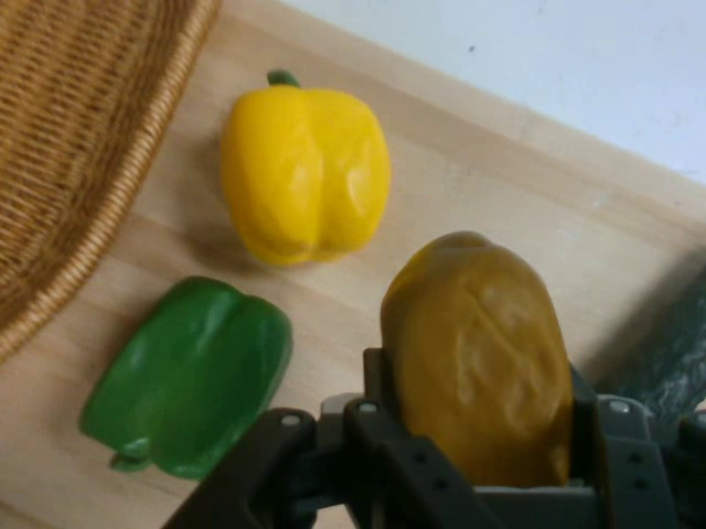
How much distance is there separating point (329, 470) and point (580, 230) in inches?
10.01

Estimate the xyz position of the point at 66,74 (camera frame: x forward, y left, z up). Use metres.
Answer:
(0.334, 0.142, 0.094)

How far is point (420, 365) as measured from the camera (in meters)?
0.152

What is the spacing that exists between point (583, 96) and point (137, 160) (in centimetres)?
23.7

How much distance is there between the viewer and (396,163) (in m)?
0.346

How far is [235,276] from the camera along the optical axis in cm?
32.6

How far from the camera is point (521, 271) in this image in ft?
0.541

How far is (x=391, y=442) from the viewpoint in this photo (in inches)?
4.55

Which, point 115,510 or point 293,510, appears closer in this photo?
point 293,510

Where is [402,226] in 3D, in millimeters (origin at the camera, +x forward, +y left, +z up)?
(340, -25, 19)

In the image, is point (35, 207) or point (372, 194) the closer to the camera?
point (372, 194)

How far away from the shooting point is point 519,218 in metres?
0.347

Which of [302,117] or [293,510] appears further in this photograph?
[302,117]

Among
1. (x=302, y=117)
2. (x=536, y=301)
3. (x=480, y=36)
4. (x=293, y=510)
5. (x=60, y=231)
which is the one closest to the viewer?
(x=293, y=510)

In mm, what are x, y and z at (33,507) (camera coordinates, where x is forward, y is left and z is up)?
(294, 140, -107)

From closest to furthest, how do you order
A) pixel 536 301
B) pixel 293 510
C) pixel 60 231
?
pixel 293 510 < pixel 536 301 < pixel 60 231

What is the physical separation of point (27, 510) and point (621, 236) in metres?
0.312

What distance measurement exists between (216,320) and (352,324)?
7.9 cm

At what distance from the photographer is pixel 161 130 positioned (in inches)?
11.03

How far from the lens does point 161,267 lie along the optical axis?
1.058 feet

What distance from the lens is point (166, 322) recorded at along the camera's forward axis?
26.6 centimetres

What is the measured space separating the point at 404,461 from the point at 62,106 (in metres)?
0.291

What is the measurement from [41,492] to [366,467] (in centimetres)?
23.0
